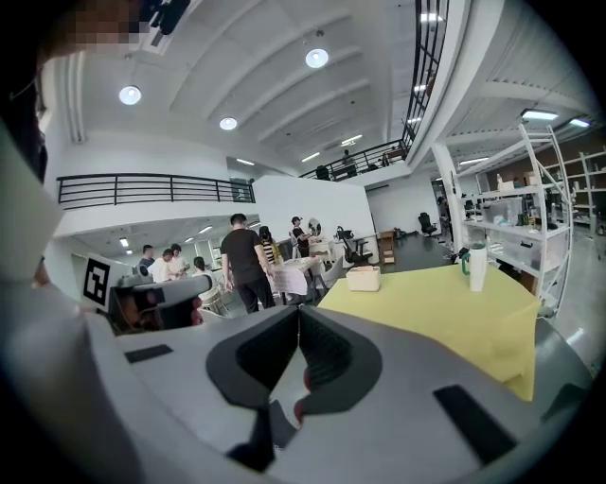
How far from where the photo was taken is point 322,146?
777.9 cm

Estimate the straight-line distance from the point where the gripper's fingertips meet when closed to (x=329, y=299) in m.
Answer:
0.92

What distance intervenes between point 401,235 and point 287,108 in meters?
7.13

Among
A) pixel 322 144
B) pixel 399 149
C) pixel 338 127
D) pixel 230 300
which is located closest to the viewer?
pixel 230 300

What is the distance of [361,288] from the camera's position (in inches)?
34.25

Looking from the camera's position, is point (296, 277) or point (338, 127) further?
point (338, 127)

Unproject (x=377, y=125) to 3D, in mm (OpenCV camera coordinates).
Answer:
(4216, -6152, 6153)

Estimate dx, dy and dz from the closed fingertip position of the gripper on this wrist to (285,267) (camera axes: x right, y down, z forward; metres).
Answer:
(-0.228, 0.426, 1.990)

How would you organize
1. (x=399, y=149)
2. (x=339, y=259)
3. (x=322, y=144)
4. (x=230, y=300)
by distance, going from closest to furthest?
(x=339, y=259) → (x=230, y=300) → (x=399, y=149) → (x=322, y=144)

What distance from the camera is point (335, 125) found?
6.08m

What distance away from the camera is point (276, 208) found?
5.12m

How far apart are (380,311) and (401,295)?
0.19 m

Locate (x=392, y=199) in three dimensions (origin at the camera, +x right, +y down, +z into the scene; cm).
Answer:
(389.6, -154.7, 538.8)

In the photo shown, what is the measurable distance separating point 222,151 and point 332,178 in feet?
15.26

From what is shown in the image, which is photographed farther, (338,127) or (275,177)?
(338,127)

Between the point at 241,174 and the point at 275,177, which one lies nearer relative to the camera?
the point at 275,177

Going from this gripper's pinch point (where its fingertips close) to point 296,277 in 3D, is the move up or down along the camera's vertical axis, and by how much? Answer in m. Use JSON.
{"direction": "down", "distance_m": 0.504}

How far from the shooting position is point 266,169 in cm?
756.9

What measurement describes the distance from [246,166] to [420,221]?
8.68 meters

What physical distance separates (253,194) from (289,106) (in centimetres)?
397.4

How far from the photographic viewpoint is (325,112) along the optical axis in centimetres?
508.6

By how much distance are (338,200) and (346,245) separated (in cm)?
155.3

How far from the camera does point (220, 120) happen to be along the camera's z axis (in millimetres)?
4237

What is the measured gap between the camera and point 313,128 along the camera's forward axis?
609.5 centimetres

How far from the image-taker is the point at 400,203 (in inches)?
207.61

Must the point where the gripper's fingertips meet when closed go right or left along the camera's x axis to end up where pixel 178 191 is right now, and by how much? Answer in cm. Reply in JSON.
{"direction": "left", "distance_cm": 359.5}

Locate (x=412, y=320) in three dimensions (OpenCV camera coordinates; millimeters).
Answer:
(489, 374, 477)
